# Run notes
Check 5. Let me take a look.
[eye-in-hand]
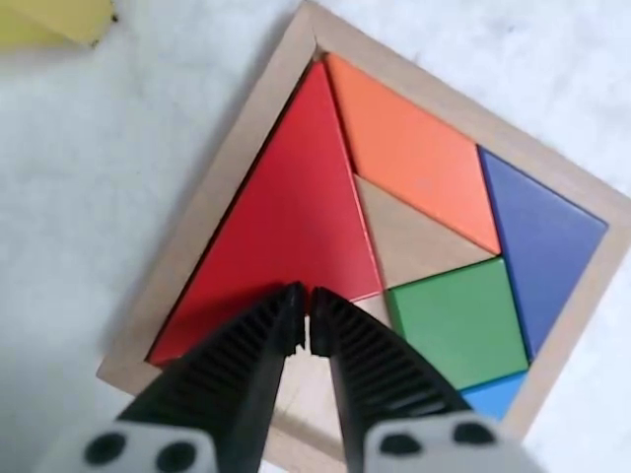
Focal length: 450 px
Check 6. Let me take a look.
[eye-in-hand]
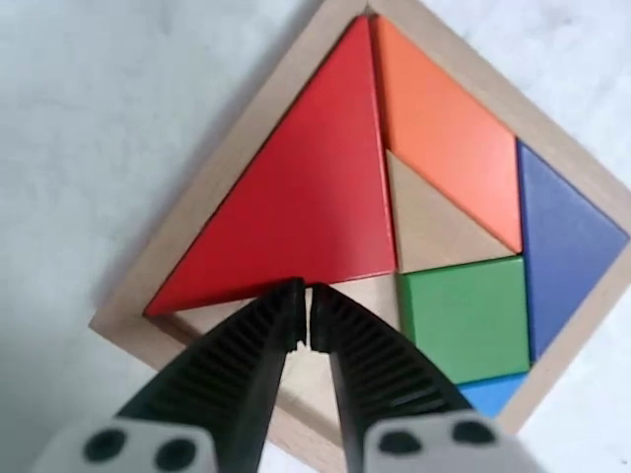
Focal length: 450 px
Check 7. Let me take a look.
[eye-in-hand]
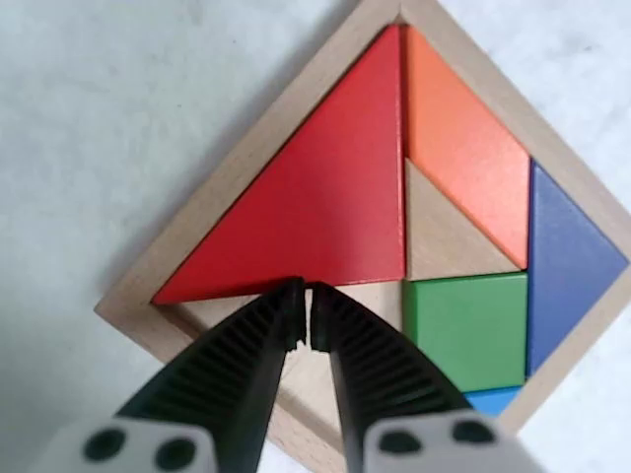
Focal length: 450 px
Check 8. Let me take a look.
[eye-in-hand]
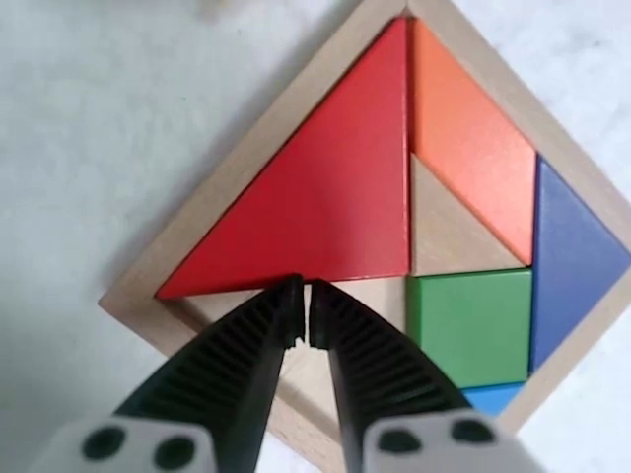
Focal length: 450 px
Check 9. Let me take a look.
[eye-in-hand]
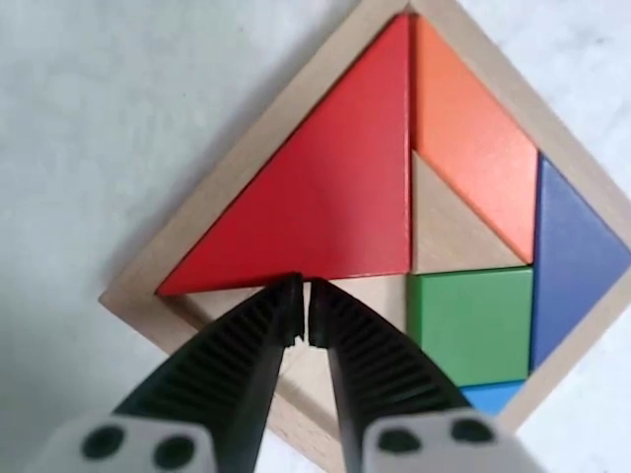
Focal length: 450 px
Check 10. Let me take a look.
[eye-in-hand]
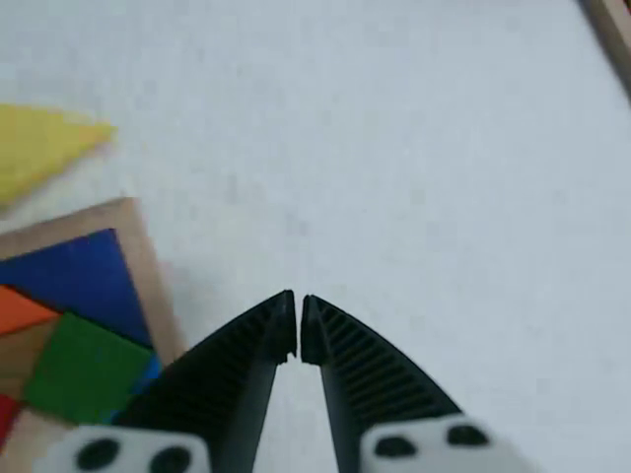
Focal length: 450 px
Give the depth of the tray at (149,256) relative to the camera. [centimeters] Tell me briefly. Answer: The tray at (149,256) sits about 17.1 cm away.
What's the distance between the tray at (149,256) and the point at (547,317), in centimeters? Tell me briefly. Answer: The distance is about 16.5 cm.
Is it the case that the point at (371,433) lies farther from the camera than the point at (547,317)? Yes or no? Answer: No
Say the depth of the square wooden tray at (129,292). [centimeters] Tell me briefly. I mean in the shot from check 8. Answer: The camera is 11.7 cm from the square wooden tray at (129,292).
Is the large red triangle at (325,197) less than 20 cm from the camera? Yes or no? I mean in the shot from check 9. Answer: Yes
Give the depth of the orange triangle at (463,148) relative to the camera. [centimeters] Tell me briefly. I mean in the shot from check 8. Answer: I'd estimate 12.2 cm.
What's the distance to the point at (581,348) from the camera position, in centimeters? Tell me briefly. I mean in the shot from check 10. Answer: It's 19.0 cm away.
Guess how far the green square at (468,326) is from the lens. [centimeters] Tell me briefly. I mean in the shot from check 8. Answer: Roughly 13.0 cm from the viewpoint.
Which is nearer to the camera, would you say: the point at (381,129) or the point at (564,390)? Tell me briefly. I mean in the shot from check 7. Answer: The point at (381,129) is closest.
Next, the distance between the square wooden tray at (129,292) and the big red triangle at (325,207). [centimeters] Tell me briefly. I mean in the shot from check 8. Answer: 5.6 cm or so.
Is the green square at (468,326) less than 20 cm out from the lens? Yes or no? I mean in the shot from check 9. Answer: Yes
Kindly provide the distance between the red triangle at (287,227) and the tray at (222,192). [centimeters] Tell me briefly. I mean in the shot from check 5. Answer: Around 2.1 cm, point to point.
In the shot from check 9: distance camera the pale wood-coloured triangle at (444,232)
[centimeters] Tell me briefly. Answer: It's about 12.5 cm away.
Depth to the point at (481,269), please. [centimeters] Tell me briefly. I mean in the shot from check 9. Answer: Roughly 12.8 cm from the viewpoint.
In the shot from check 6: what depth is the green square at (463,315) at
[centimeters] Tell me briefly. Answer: It's about 12.8 cm away.
